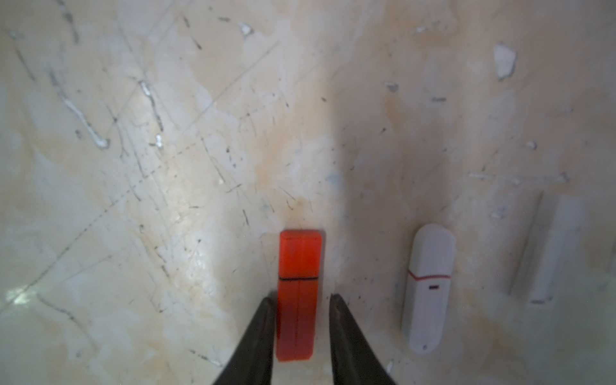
sensor-to-cover distance:
9 centimetres.
estimated 3D distance, the orange usb drive @ (298,296) to the white rounded drive @ (428,286):
6 centimetres.
